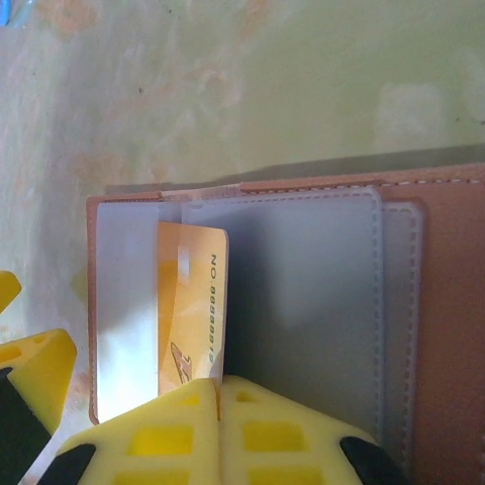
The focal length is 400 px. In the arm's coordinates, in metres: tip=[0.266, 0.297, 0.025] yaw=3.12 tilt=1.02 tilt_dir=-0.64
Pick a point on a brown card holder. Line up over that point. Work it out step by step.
Brown card holder: at (473, 323)
Spot straight below the gripper: (262, 386)
Gap right in the picture ≈ 0.051 m
Gap up in the picture ≈ 0.020 m
Picture right, in the arm's axes = (cos(yaw), sin(yaw)) = (cos(3.12), sin(3.12)) = (-1.000, 0.022)
Picture up, in the arm's axes = (-sin(yaw), cos(yaw)) = (-0.022, -1.000)
Move = gap right · picture right + gap up · picture up = 0.051 · (-1.000, 0.022) + 0.020 · (-0.022, -1.000) = (-0.051, -0.019) m
Target = tip + move = (0.266, 0.297) + (-0.051, -0.019) = (0.215, 0.278) m
Length of the move = √((-0.051)² + (-0.019)²) = 0.054 m
Already lined up (within 0.02 m)? 0.054 ≥ 0.02, so no
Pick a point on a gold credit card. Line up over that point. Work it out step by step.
Gold credit card: at (192, 252)
Spot straight below the gripper: (262, 386)
Gap right in the picture ≈ -0.008 m
Gap up in the picture ≈ 0.035 m
Picture right, in the arm's axes = (cos(yaw), sin(yaw)) = (cos(3.12), sin(3.12)) = (-1.000, 0.022)
Picture up, in the arm's axes = (-sin(yaw), cos(yaw)) = (-0.022, -1.000)
Move = gap right · picture right + gap up · picture up = -0.008 · (-1.000, 0.022) + 0.035 · (-0.022, -1.000) = (0.007, -0.035) m
Target = tip + move = (0.266, 0.297) + (0.007, -0.035) = (0.273, 0.262) m
Length of the move = √(0.007² + (-0.035)²) = 0.036 m
Already lined up (within 0.02 m)? 0.036 ≥ 0.02, so no
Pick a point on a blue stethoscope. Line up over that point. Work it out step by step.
Blue stethoscope: at (3, 17)
Spot straight below the gripper: (262, 386)
Gap right in the picture ≈ -0.308 m
Gap up in the picture ≈ 0.270 m
Picture right, in the arm's axes = (cos(yaw), sin(yaw)) = (cos(3.12), sin(3.12)) = (-1.000, 0.022)
Picture up, in the arm's axes = (-sin(yaw), cos(yaw)) = (-0.022, -1.000)
Move = gap right · picture right + gap up · picture up = -0.308 · (-1.000, 0.022) + 0.270 · (-0.022, -1.000) = (0.302, -0.277) m
Target = tip + move = (0.266, 0.297) + (0.302, -0.277) = (0.568, 0.020) m
Length of the move = √(0.302² + (-0.277)²) = 0.410 m
Already lined up (within 0.02 m)? 0.410 ≥ 0.02, so no
